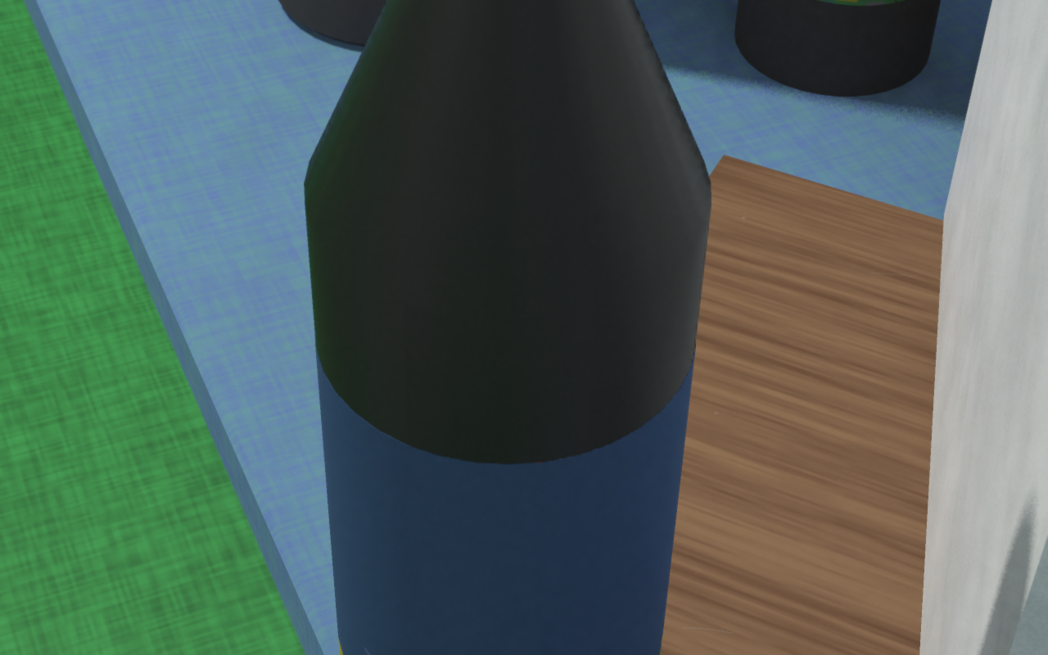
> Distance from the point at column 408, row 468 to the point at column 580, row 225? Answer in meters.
That's roughly 0.064 meters.
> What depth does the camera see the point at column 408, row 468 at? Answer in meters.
0.346 meters.
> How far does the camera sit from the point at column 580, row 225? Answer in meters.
Close to 0.311 meters.
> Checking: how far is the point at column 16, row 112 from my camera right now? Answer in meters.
1.865 meters from the camera.
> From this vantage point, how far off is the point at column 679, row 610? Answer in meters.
Depth: 0.504 meters.
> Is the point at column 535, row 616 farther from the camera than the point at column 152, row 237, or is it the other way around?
The point at column 152, row 237, I'd say.
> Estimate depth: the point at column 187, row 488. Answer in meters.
1.492 meters or so.
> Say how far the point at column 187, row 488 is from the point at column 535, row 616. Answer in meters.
That's roughly 1.159 meters.
